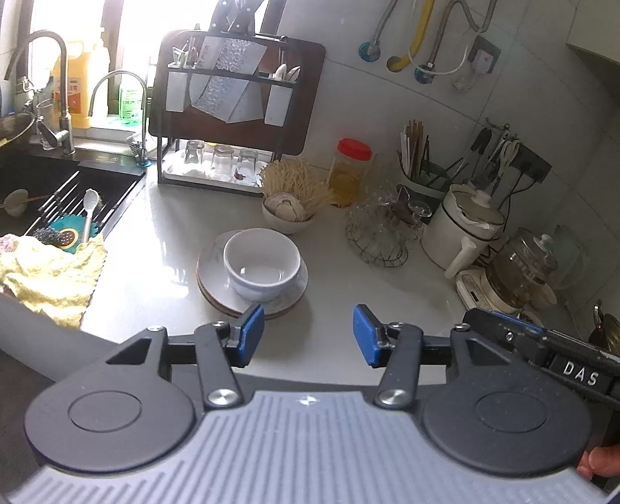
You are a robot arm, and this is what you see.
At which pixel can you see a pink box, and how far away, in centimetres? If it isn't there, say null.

null

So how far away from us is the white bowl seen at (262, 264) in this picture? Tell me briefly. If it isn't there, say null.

50.5 centimetres from the camera.

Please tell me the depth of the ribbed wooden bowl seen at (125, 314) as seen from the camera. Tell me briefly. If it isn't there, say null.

null

